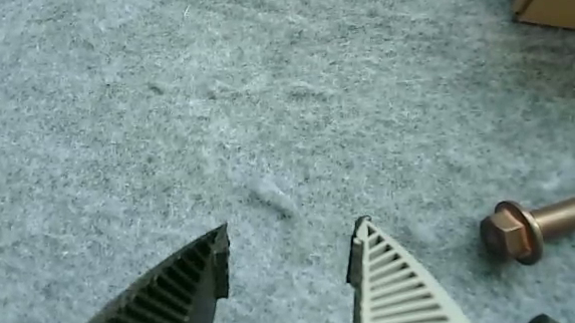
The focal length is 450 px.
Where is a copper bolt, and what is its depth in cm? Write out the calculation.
Location: (516, 231)
Endpoints: (527, 209), (530, 264)
Apparent size = √((530 − 527)² + (264 − 209)²) = 55 px
True size ≈ 1.7 cm
Distance from the camera = focal length × true size / apparent size = 450 × 1.7 / 55 = 13.9 cm
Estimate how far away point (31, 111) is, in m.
0.194
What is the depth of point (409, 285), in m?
0.099
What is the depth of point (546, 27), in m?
0.172
